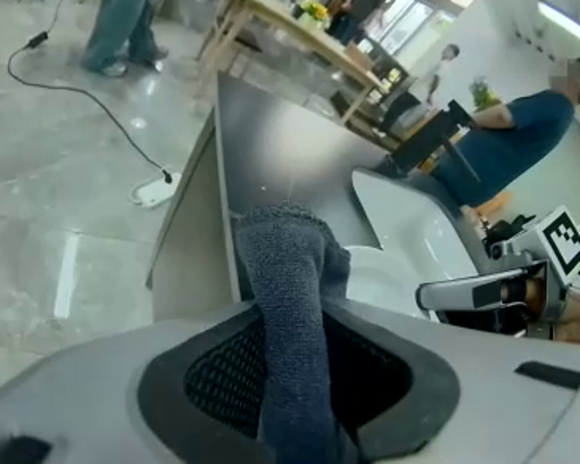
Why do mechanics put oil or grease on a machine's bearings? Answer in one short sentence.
It reduces friction and wear between the moving parts.
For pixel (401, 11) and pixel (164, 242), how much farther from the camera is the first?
3.49 m
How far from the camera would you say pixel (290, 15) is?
1.13 m
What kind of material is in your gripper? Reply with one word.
Fabric
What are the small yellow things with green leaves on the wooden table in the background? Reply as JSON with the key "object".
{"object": "flowers"}
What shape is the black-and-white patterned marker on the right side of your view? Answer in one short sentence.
The marker is square.
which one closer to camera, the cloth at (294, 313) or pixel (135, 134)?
the cloth at (294, 313)
